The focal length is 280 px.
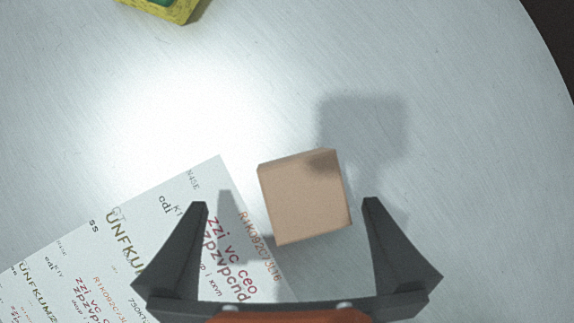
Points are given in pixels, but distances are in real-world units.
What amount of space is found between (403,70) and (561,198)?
0.206 metres

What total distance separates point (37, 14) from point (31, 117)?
0.079 m

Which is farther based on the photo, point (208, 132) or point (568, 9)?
point (568, 9)

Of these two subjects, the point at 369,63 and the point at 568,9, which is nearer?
the point at 369,63

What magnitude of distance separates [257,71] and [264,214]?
0.079 meters

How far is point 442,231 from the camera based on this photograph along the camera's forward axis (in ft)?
0.535

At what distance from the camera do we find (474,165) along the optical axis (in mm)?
161

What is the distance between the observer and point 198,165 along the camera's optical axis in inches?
5.88

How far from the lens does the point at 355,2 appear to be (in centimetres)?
14.8

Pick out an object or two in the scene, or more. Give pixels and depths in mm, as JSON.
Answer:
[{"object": "cube", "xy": [304, 195], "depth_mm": 119}]

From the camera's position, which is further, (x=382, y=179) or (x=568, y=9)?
(x=568, y=9)

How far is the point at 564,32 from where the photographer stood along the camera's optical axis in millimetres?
286

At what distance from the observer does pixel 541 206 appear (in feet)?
0.558

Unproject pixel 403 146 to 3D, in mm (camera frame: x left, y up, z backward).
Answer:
(-68, 9, -157)

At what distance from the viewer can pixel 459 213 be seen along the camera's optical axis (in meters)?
0.163

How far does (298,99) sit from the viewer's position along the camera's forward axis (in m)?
0.151

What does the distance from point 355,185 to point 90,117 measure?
0.164 m

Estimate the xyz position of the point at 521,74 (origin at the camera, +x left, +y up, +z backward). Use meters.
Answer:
(-0.182, 0.068, -0.160)
